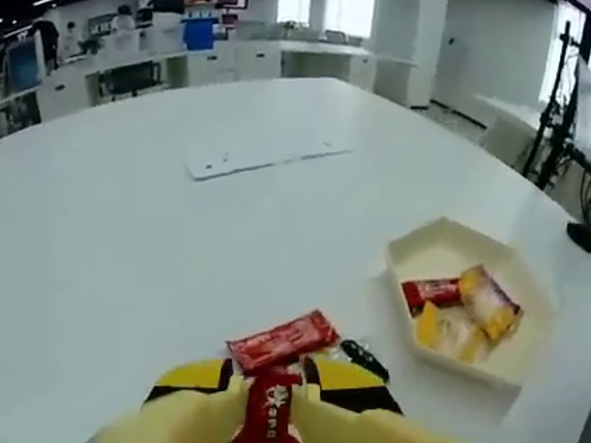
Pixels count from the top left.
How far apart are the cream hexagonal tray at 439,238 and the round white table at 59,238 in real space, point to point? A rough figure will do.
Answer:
The distance of the cream hexagonal tray at 439,238 from the round white table at 59,238 is about 47 cm.
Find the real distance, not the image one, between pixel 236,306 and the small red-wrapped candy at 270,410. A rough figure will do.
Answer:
Straight-line distance, pixel 236,306 to the small red-wrapped candy at 270,410: 15 cm.
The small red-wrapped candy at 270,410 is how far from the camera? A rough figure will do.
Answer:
The scene depth at the small red-wrapped candy at 270,410 is 11 cm.
